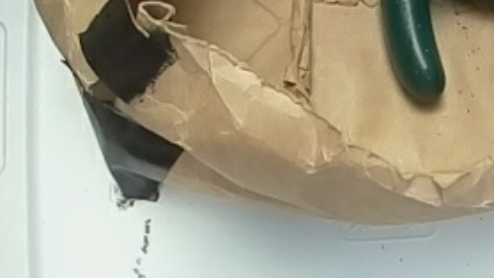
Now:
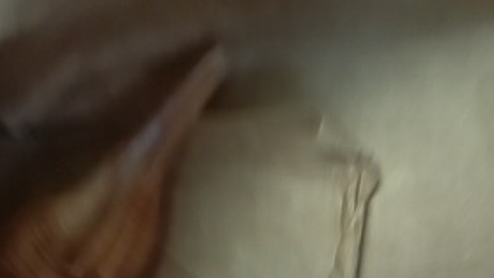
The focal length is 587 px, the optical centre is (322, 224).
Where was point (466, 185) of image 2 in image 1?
out of view
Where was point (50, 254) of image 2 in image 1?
out of view
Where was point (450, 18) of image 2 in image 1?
out of view
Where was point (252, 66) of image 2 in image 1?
out of view
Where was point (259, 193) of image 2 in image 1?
out of view
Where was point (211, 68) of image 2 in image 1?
out of view
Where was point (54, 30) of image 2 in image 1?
out of view
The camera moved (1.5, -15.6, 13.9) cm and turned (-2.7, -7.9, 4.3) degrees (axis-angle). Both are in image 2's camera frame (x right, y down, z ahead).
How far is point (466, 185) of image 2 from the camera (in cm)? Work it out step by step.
Same point in image 1: out of view, so can't triangulate
Depth by eye ≈ 14.8 cm
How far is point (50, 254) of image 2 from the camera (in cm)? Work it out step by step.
Same point in image 1: out of view, so can't triangulate
Depth by eye ≈ 13.9 cm
